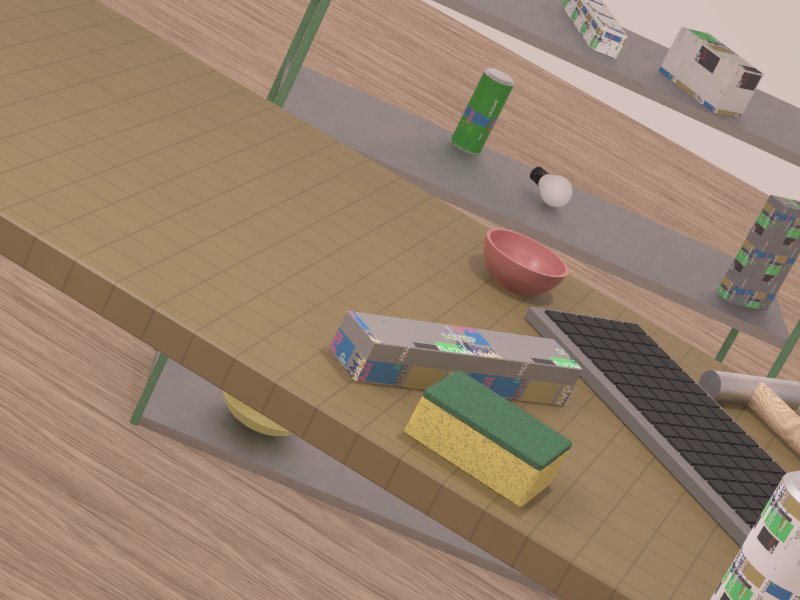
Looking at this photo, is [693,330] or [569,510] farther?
[693,330]

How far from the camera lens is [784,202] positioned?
337.2 cm

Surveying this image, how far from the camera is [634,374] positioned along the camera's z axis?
1.856 meters

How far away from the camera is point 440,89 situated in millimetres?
5812

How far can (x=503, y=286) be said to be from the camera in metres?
1.947

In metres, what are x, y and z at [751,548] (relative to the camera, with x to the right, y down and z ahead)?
(0.243, 0.172, 1.516)

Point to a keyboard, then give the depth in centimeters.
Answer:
(669, 415), 180.6 centimeters

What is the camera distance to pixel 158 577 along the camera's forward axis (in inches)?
122.26

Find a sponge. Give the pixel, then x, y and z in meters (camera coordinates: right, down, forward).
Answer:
(488, 437), at (0.063, 0.098, 1.569)

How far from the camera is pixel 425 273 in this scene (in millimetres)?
1897

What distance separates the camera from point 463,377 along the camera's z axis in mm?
1632

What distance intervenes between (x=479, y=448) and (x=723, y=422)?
0.348m

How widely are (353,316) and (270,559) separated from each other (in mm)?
1685

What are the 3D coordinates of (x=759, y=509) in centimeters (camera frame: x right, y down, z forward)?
(28.1, 16.4, 171.8)

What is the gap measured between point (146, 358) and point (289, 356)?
2.089m

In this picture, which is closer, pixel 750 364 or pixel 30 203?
pixel 30 203

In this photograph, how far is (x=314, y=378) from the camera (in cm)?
161.3

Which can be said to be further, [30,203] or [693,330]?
[693,330]

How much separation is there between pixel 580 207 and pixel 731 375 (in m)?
1.604
